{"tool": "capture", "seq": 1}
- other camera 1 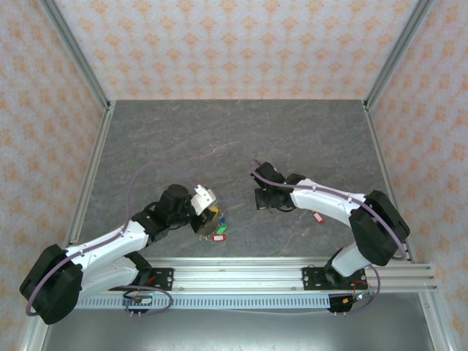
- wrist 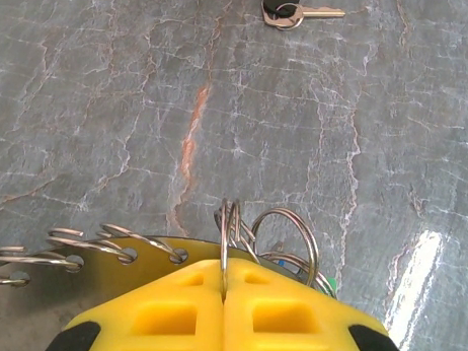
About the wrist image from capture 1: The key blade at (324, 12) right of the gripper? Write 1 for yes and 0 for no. 1
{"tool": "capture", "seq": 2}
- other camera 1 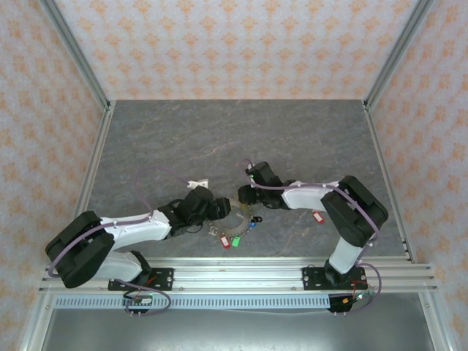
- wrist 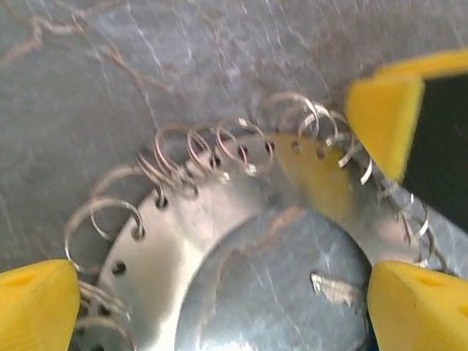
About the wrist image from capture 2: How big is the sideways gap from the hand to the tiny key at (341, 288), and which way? My estimate is 0.048 meters right.
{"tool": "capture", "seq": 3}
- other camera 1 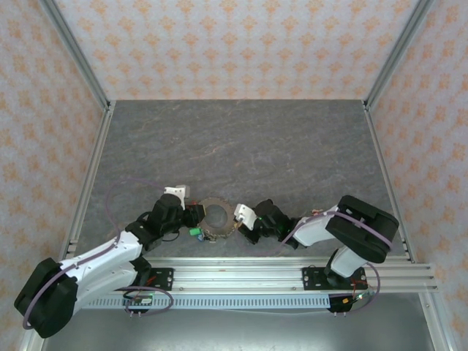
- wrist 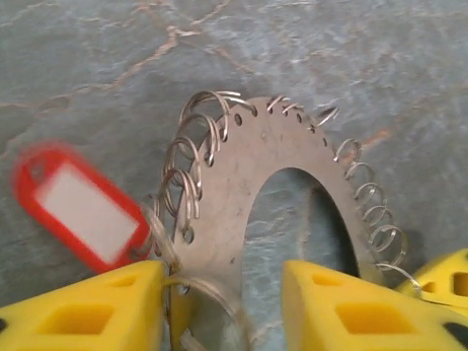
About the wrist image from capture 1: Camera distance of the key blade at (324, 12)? Depth: 0.251 meters.
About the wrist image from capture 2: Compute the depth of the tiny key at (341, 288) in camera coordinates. Around 0.160 meters.
